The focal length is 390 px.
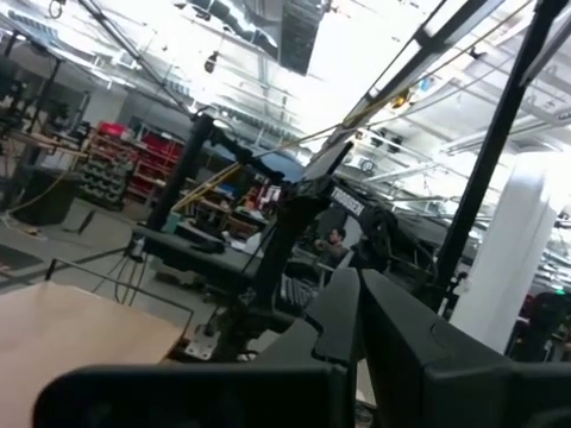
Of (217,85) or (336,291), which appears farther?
(217,85)

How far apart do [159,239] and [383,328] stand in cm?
123.8

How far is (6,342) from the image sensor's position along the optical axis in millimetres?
408

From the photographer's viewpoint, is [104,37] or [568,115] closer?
[568,115]

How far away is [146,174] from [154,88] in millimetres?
1081

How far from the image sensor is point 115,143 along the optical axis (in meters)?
4.971

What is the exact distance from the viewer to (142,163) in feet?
16.571

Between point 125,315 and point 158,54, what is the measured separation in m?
5.002

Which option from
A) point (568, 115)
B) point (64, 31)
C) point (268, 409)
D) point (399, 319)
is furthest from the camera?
point (64, 31)

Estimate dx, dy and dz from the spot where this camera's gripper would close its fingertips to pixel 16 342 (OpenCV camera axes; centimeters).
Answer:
(-29.2, 11.1, 30.7)

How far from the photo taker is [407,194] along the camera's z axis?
16.727ft

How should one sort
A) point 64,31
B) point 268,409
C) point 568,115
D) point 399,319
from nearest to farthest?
point 268,409 → point 399,319 → point 568,115 → point 64,31

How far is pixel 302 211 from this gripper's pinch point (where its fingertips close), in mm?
675

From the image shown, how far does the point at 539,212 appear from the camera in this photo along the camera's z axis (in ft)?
11.871

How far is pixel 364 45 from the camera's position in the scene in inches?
139.30

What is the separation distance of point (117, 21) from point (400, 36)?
11.404 ft

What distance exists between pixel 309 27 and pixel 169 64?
2.187 meters

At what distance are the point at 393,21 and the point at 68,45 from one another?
3.879m

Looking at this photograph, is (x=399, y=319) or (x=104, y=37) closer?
(x=399, y=319)

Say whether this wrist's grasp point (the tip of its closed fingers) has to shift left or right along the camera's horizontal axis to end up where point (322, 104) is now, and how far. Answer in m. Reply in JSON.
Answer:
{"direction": "right", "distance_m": 0.458}

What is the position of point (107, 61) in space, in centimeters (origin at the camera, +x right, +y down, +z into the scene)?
(-214.6, -186.0, 491.3)

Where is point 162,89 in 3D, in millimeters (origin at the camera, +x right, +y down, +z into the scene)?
(-1538, -1570, 5045)

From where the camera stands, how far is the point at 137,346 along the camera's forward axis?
516mm

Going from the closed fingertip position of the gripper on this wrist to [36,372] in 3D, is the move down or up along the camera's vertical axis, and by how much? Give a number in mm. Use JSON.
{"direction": "down", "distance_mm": 128}

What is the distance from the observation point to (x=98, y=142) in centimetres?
493.6

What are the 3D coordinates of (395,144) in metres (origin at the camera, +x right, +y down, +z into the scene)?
(1.465, -0.923, 4.997)

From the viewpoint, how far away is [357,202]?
2.139 ft
